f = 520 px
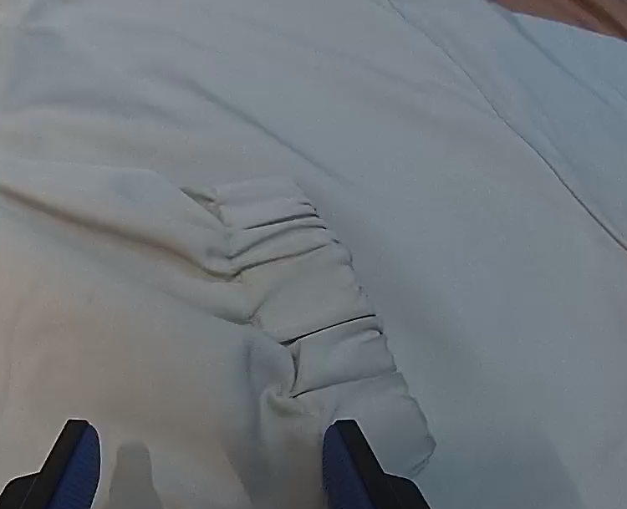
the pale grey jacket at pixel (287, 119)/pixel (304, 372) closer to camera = Pixel (304, 372).
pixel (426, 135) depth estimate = 215 mm.
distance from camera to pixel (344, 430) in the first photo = 107 mm.
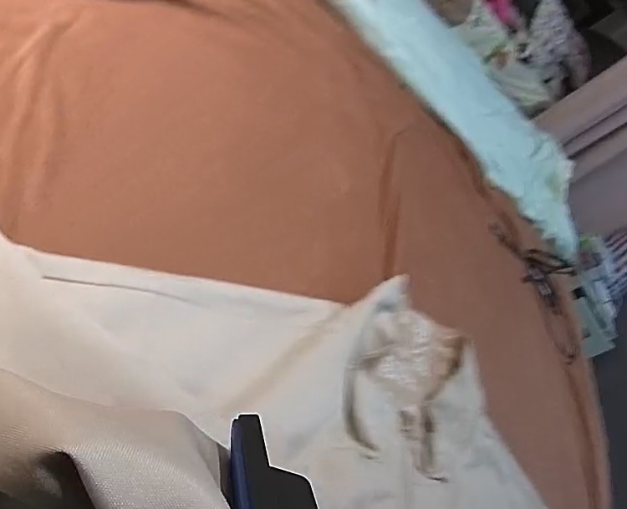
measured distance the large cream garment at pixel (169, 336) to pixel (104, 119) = 151 mm.
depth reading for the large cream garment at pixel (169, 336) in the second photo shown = 242 mm.
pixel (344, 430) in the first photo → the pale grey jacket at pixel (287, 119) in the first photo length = 134 mm.
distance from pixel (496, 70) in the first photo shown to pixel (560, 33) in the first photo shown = 136 mm.
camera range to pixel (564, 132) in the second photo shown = 1499 mm.
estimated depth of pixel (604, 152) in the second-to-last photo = 258 mm.
